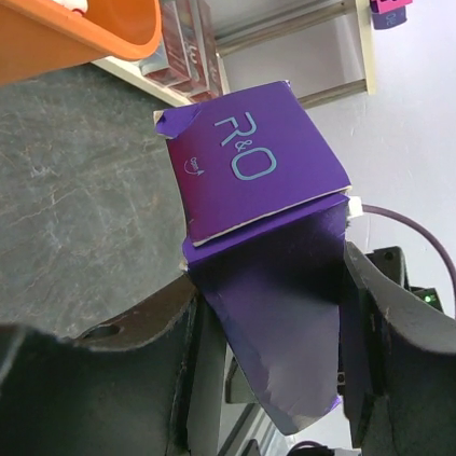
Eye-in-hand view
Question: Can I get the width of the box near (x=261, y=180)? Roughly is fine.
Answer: 38 mm

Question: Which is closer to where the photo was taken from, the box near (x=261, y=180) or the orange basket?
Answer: The box

